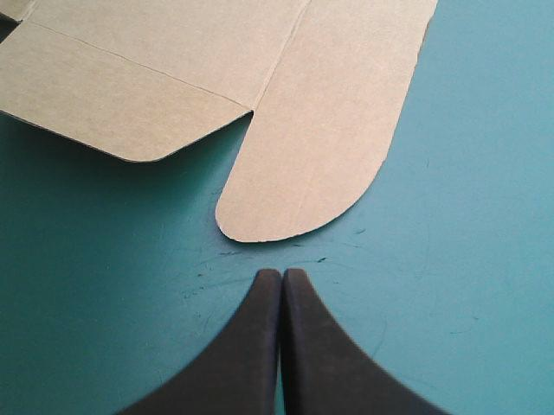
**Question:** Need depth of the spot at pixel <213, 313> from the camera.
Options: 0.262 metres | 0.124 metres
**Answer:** 0.262 metres

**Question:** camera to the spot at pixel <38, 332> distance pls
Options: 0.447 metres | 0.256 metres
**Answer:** 0.256 metres

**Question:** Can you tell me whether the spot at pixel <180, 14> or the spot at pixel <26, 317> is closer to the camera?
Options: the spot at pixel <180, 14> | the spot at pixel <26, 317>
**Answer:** the spot at pixel <26, 317>

